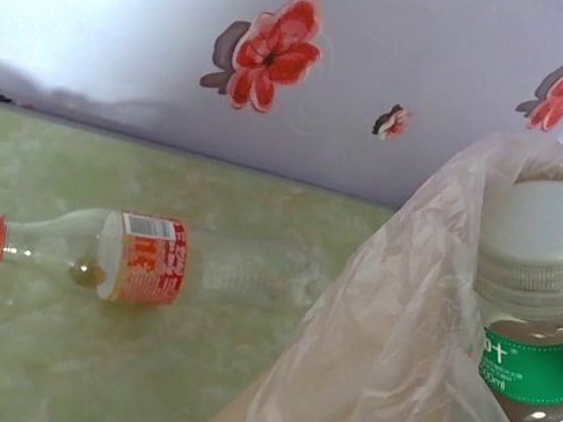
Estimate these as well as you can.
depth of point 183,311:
40.9 centimeters
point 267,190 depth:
54.1 centimeters
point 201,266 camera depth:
44.0 centimeters
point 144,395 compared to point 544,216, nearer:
point 544,216
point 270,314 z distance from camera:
45.1 centimeters
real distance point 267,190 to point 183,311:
17.5 centimeters
